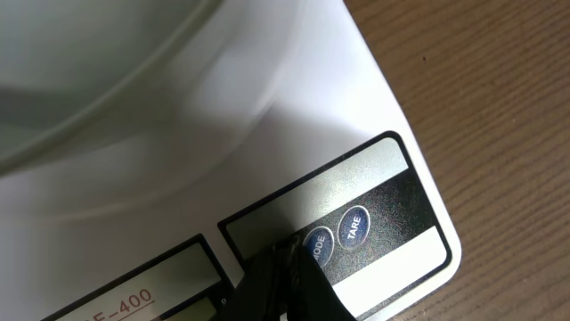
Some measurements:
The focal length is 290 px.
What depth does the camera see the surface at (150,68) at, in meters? 0.094m or so.
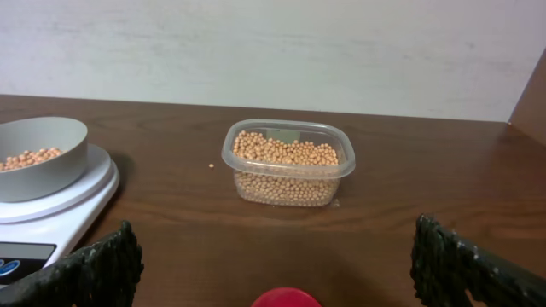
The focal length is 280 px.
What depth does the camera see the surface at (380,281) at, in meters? 0.267m or so.
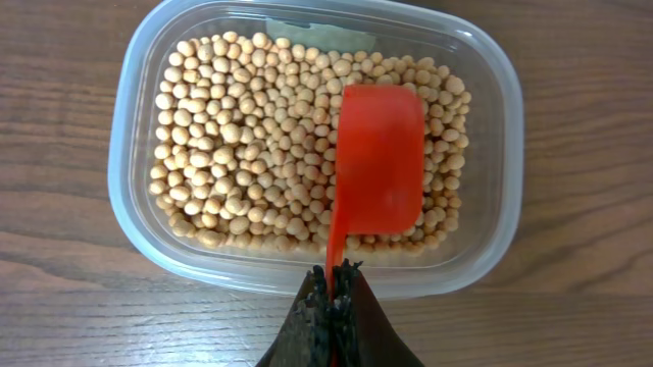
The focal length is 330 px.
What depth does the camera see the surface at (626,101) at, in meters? 0.230m or so.
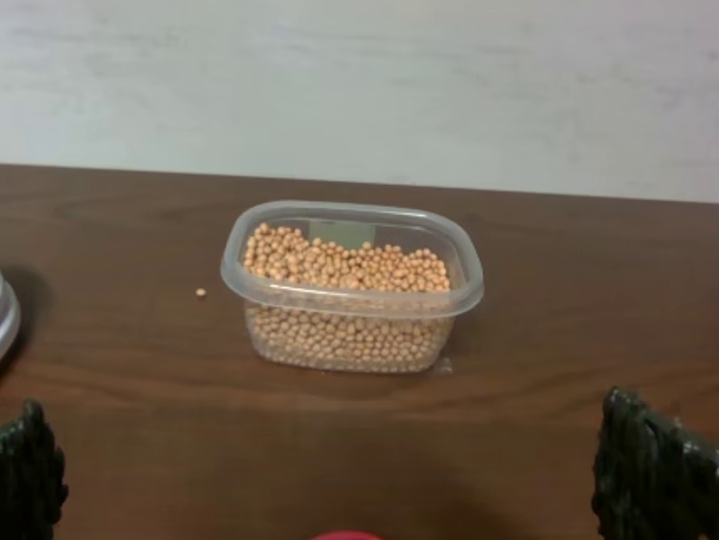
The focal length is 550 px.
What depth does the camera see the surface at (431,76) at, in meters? 0.564m or so.
